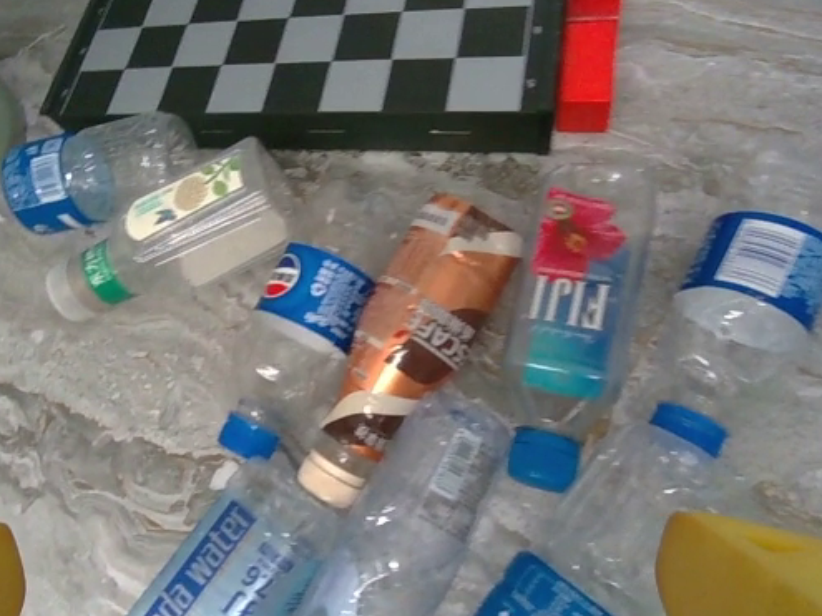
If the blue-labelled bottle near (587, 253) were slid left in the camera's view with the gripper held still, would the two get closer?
yes
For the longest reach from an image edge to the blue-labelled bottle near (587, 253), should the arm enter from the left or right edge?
left
